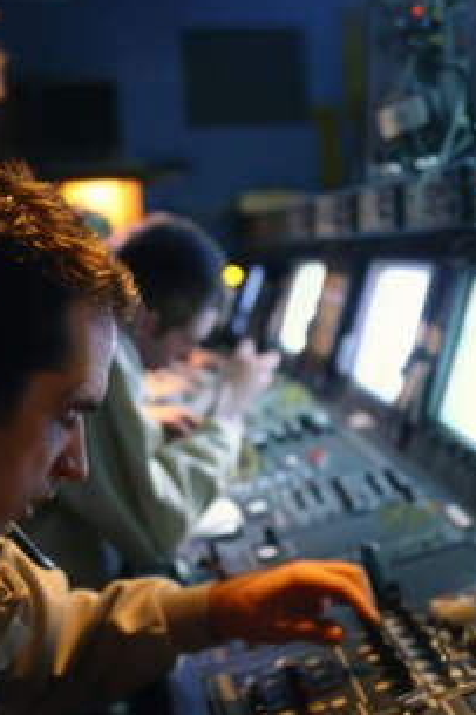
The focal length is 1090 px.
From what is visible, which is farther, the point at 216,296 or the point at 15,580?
the point at 216,296

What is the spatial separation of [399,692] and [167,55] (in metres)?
6.46

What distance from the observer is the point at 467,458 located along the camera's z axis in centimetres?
207

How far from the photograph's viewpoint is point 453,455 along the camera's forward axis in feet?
7.04

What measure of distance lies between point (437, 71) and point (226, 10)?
5.01m

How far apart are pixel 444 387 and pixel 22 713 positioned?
1165 mm

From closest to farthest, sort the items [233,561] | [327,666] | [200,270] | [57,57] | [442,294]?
[327,666] → [233,561] → [442,294] → [200,270] → [57,57]

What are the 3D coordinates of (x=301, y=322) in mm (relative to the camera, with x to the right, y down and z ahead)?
(252, -136, 4372)

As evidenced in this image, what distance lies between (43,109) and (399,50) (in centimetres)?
440

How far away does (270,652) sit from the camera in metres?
1.62

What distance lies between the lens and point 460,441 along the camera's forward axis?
2.14 meters

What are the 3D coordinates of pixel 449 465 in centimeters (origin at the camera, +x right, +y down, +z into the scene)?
(42, 21, 215)

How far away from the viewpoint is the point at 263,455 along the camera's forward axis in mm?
2902

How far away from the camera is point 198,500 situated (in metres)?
2.37

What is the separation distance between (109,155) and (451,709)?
617cm

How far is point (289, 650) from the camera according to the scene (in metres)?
1.61

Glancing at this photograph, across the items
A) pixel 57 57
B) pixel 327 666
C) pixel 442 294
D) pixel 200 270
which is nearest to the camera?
pixel 327 666

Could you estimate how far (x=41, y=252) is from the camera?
4.28ft

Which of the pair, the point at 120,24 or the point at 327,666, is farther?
the point at 120,24

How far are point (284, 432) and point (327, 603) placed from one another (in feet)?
4.80

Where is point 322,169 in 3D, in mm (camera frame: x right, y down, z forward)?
(551, -1206, 7259)

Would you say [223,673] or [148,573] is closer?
[223,673]

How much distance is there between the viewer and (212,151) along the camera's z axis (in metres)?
7.34
